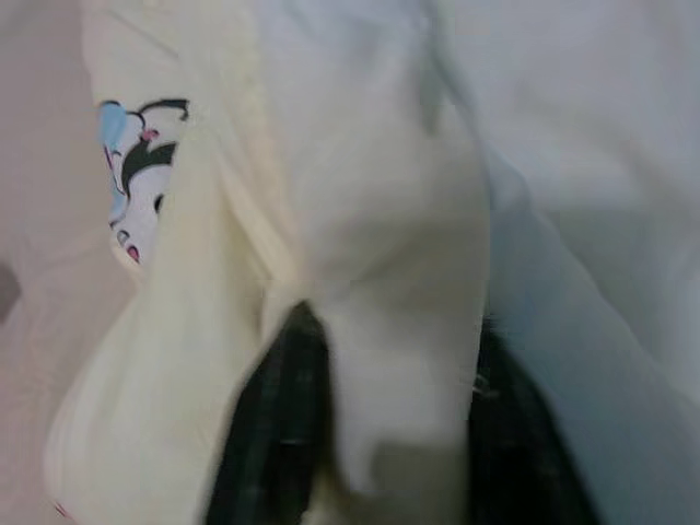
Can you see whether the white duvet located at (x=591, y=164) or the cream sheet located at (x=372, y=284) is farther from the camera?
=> The white duvet.
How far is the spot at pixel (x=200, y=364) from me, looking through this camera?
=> About 110 millimeters.
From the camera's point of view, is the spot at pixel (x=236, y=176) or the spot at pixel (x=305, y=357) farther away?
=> The spot at pixel (x=236, y=176).
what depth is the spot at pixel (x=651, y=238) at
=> About 116 millimeters.
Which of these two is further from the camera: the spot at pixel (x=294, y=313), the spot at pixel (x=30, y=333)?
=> The spot at pixel (x=30, y=333).
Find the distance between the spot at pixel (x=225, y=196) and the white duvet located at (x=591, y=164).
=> About 102 millimeters.
